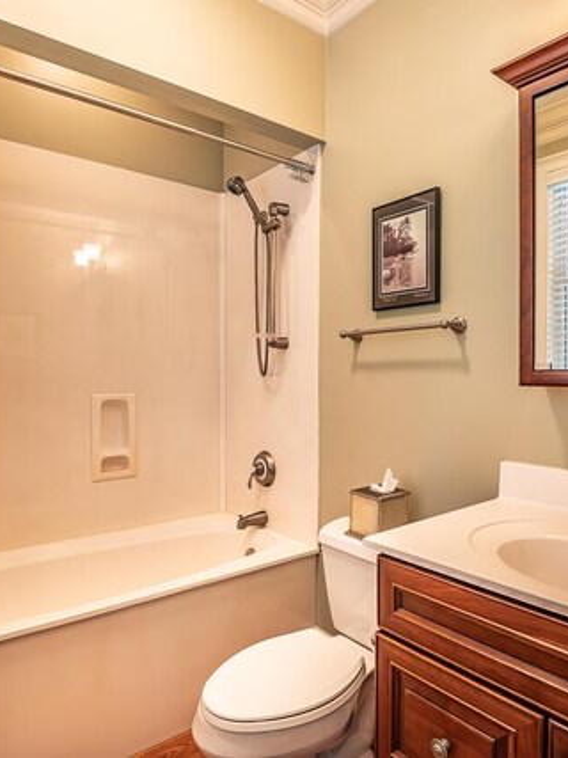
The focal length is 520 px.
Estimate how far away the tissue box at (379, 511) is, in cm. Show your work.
Endpoints: (349, 511), (411, 511)
Physical size ≈ 19.7 cm
Size in pixels = 411 - 349 = 62 px
Depth = focal length · physical size / size in pixels = 520 · 19.7 / 62 = 165.2 cm
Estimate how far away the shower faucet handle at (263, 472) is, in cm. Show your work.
Endpoints: (268, 451), (260, 486)
Physical size ≈ 16.8 cm
Size in pixels = √((268 - 260)² + (486 - 451)²) = 36 px
Depth = focal length · physical size / size in pixels = 520 · 16.8 / 36 = 242.7 cm
